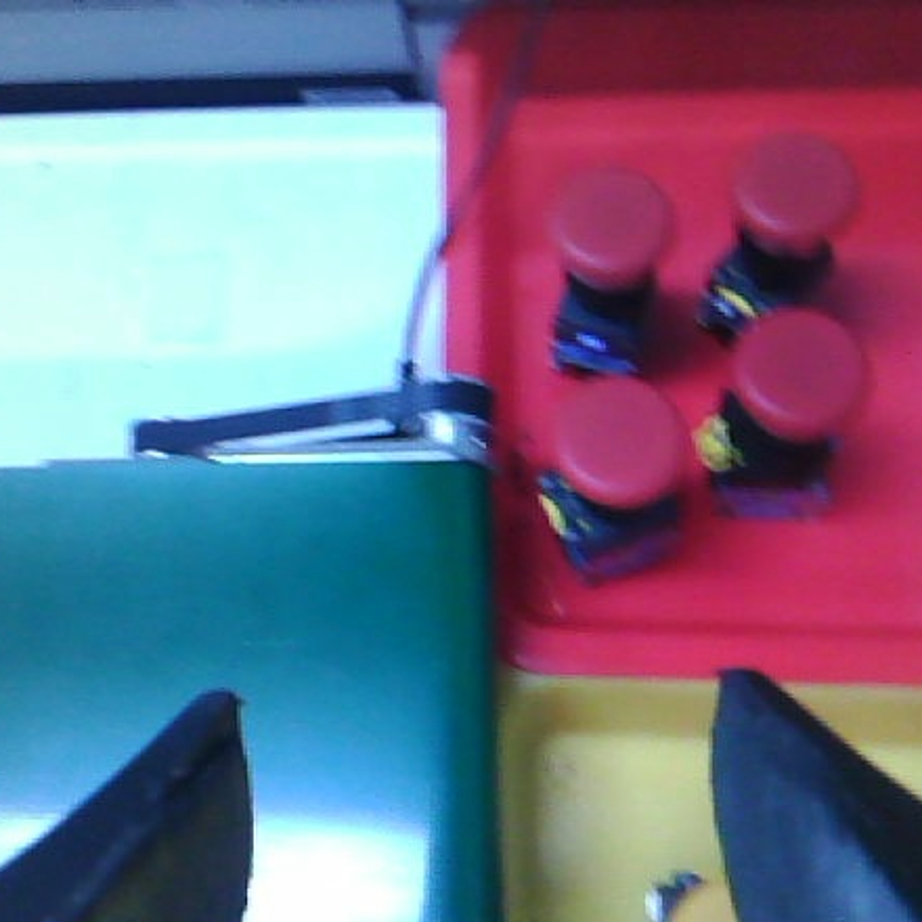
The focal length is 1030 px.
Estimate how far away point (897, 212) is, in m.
0.393
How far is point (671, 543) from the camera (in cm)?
33.2
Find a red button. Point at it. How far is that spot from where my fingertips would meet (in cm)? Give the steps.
Where the fingertips would meet: at (495, 762), depth ≈ 11.7 cm
Red button: at (617, 438), depth ≈ 28.2 cm
Ahead = object depth - fingertip depth = 28.2 - 11.7 = 16.5 cm
Right of the fingertips ≈ 3.7 cm
Down from the fingertips ≈ -4.3 cm
Distance = √(ahead² + right² + down²) = √(16.5² + 3.7² + (-4.3)²) = 17.4 cm
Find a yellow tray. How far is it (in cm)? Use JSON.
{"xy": [608, 807], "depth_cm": 32.1}
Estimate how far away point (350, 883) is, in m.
0.252
